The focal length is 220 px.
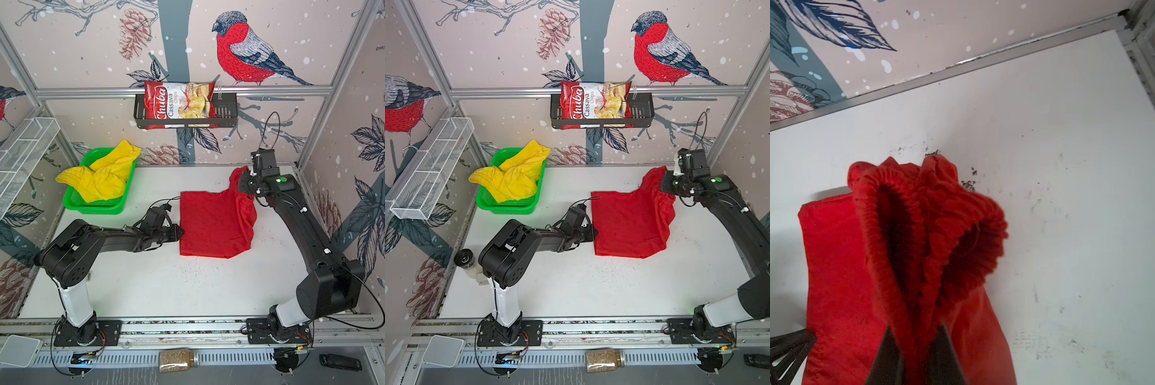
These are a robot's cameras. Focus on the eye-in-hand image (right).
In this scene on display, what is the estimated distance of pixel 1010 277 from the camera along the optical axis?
0.33m

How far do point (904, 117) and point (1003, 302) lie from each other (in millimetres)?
336

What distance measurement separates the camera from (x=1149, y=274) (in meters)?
0.33

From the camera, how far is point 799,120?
432mm

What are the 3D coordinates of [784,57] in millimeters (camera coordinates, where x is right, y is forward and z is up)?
(-327, 333, 235)

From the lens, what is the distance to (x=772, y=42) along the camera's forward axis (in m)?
0.31

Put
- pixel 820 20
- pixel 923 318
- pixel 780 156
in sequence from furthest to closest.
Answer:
pixel 780 156, pixel 820 20, pixel 923 318

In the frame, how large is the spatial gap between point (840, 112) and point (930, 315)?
0.47 meters

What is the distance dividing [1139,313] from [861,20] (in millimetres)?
554

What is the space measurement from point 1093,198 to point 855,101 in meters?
0.47

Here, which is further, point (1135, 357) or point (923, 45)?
point (923, 45)

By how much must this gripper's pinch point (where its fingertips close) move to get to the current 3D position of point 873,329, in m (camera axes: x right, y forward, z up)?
(-0.112, 0.213, -0.144)

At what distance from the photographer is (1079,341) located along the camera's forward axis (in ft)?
1.02

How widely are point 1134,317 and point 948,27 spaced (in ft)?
1.58

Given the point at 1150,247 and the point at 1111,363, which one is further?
the point at 1150,247

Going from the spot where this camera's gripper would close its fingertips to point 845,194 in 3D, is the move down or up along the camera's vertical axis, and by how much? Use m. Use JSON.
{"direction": "up", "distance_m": 0.046}

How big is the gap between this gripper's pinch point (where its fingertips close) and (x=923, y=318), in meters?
0.02

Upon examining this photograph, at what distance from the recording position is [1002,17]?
0.40 m

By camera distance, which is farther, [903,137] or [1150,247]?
[903,137]

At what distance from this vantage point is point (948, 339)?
73mm

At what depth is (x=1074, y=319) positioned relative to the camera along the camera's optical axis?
0.32 meters

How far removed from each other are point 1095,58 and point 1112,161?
17.1cm

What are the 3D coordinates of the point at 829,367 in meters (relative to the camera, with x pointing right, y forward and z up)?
(-0.203, 0.297, -0.251)

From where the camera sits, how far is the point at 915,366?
0.07 metres

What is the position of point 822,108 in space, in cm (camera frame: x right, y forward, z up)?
(-32.5, 44.1, 18.4)

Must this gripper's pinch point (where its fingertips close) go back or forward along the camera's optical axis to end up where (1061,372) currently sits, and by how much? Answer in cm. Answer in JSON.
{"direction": "forward", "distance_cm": 21.1}

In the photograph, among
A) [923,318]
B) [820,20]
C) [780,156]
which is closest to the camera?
[923,318]
